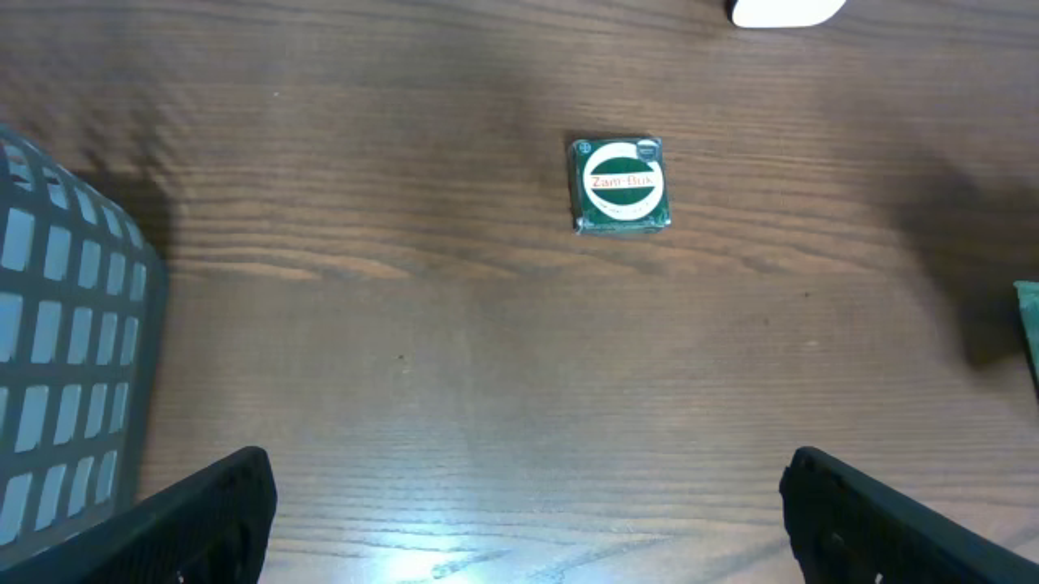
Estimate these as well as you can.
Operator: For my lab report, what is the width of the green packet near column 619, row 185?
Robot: roughly 64 mm
